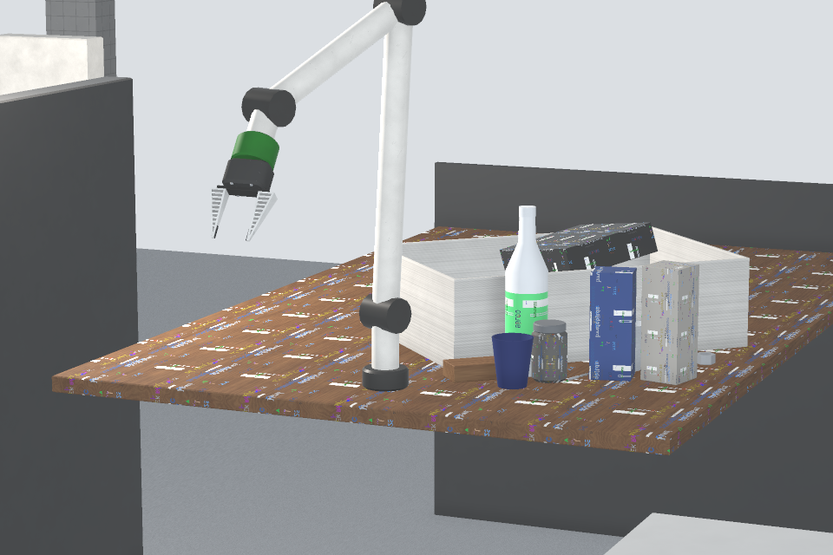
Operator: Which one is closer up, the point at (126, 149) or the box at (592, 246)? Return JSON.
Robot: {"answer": "box at (592, 246)"}
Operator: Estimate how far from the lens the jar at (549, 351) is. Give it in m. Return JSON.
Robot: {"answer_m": 4.14}
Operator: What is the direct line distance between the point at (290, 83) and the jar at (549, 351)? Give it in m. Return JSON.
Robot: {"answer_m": 0.67}
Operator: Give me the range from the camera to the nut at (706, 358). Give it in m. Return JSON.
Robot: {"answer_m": 4.30}
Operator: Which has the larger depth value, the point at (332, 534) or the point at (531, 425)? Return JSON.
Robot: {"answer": "point at (332, 534)"}
